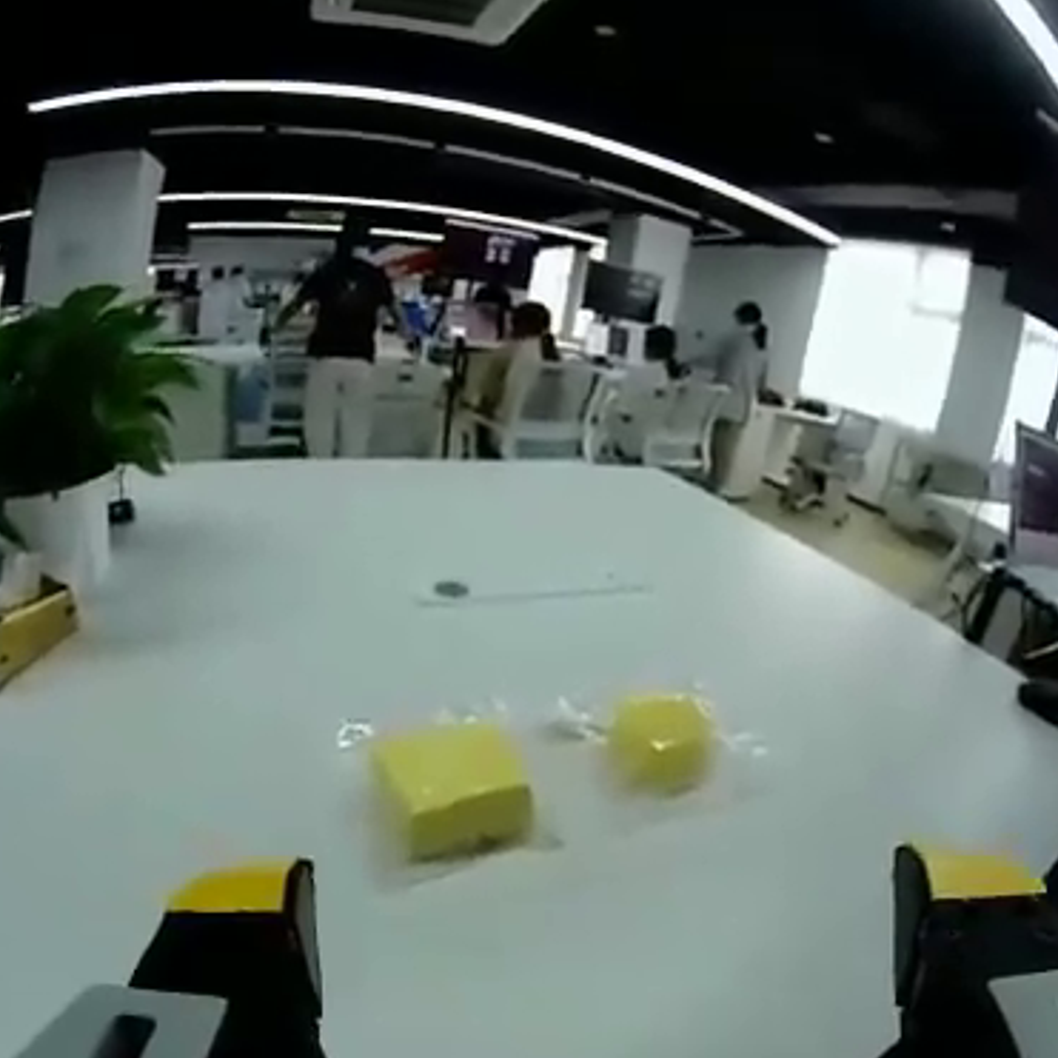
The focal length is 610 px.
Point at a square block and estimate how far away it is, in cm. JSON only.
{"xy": [452, 785], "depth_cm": 34.3}
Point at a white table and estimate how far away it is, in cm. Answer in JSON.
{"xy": [249, 640], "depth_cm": 49.7}
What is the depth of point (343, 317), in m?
2.465
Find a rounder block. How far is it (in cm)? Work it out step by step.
Location: (663, 740)
Opposite edges: (605, 744), (717, 744)
Apparent span = 717 - 605 = 112 px
Real span ~ 8.5 cm
Depth = focal length * real span / apparent span = 610 * 8.5 / 112 = 46.3 cm
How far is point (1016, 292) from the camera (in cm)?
65.7
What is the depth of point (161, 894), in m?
0.243
